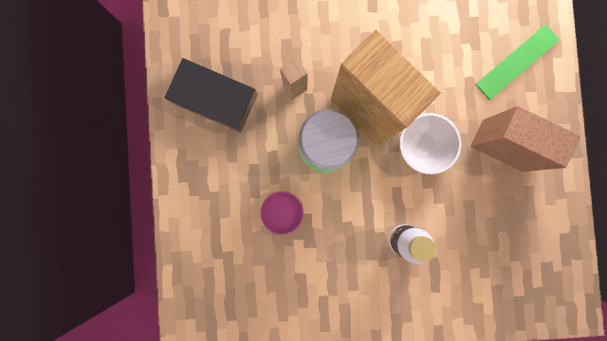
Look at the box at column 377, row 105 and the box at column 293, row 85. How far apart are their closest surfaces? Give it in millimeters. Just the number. 36
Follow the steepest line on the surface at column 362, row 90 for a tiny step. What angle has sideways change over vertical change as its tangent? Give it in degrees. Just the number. 1
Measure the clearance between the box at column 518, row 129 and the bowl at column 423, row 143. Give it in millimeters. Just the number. 27
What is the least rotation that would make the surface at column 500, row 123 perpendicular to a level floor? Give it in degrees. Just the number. 0
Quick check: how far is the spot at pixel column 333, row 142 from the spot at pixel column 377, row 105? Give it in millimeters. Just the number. 81
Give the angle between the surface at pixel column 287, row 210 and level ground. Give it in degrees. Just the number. 0
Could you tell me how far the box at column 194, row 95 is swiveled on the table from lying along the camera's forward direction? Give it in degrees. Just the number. 68
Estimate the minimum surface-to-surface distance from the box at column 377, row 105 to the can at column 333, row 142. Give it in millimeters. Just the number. 17
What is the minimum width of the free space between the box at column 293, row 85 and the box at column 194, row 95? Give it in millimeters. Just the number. 38
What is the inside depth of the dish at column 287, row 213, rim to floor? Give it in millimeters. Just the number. 13
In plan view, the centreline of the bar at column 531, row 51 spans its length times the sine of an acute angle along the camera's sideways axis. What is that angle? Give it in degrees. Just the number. 48
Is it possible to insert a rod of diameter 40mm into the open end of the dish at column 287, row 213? Yes.
